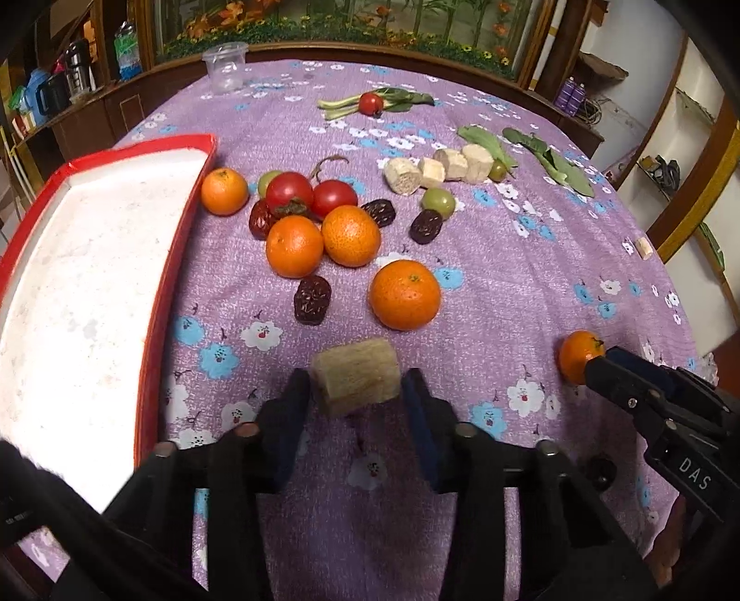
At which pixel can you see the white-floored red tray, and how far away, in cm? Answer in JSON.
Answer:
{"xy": [176, 259], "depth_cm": 13.8}

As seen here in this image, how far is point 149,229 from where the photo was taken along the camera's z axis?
6.46 inches

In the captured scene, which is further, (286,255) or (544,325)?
(544,325)

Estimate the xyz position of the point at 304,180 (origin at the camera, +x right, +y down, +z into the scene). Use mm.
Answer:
(-31, -74, 158)

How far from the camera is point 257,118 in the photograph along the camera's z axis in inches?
10.86

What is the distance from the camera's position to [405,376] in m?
0.115

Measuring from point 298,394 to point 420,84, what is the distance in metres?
0.604

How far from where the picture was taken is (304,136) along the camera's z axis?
25.5 cm

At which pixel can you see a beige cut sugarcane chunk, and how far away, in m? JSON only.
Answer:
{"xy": [356, 379], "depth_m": 0.111}

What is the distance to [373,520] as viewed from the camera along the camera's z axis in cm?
9.9

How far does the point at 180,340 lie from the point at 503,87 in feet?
5.252

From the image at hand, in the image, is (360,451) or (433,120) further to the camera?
(433,120)

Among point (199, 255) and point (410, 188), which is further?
point (410, 188)

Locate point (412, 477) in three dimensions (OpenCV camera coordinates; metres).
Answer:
(0.026, 0.080, 0.112)

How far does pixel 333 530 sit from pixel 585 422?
16.8 centimetres

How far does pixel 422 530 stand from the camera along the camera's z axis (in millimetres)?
97

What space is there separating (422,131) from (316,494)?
358mm

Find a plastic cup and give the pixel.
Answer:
(225, 67)

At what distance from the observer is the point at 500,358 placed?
15.0 cm

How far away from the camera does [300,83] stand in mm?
368
